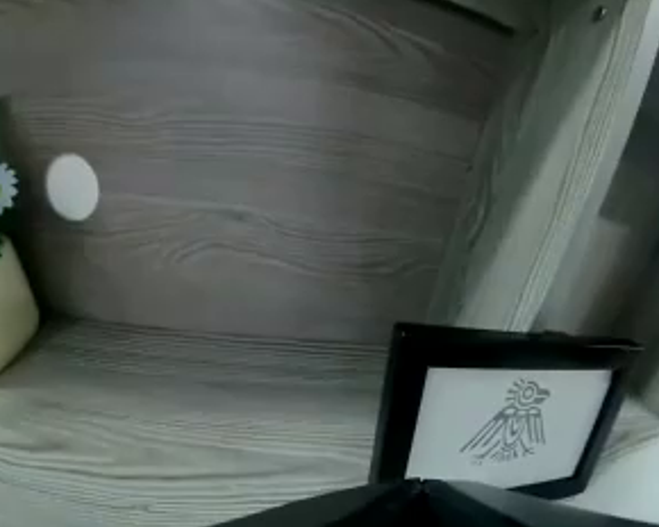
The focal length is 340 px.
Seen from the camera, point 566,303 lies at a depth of 12 inches.
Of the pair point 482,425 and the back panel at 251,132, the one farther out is the back panel at 251,132.
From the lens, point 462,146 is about 9 inches away.
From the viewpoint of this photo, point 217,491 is 7 inches away.
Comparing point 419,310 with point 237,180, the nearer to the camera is point 237,180.
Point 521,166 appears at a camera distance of 7 inches.
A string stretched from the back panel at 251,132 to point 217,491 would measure 9 inches.
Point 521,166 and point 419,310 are 6 inches apart.
